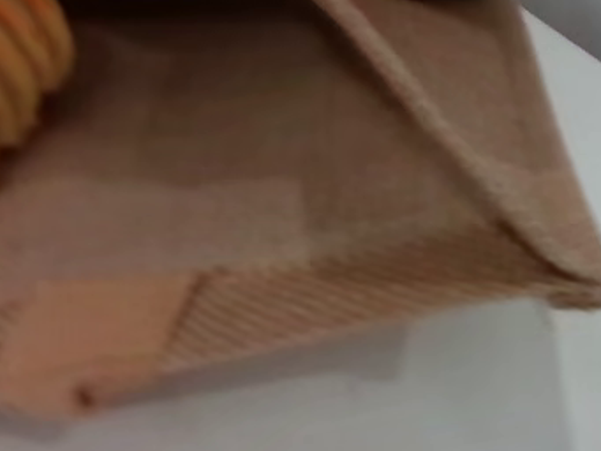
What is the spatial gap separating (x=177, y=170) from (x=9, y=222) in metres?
0.050

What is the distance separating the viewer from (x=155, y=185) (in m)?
0.312

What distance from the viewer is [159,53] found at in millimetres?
369

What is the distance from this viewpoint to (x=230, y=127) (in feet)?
1.092

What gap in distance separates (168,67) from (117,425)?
14.4 cm

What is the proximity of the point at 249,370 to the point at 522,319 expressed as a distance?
0.078m

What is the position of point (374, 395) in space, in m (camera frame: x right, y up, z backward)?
(0.019, -0.044, -0.271)

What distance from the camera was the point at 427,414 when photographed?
0.878 ft

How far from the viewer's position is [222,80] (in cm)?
35.4

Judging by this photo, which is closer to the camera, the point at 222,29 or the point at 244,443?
the point at 244,443

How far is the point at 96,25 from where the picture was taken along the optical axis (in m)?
0.382

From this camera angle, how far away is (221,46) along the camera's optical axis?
0.370 meters

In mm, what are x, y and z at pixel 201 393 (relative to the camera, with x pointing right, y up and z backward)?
(-25, -43, -269)

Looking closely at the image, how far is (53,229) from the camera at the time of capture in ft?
0.975

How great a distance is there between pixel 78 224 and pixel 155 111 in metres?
0.060

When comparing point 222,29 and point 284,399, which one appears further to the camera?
point 222,29

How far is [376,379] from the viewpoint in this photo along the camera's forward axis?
0.275 meters

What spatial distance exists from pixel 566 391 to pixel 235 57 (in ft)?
0.533

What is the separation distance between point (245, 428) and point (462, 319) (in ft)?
0.230

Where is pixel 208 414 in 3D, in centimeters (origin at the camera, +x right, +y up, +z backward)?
(-2.3, -4.7, -26.4)
